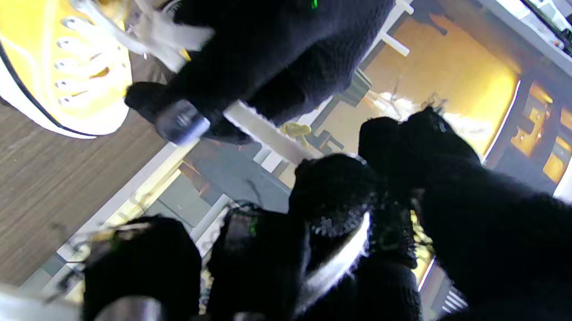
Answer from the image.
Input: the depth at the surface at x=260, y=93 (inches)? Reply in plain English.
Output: Looks like 5.8 inches.
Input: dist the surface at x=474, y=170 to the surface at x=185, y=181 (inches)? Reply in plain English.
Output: About 20.0 inches, straight-line.
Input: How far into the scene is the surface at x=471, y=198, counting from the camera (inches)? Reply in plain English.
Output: 2.7 inches, roughly.
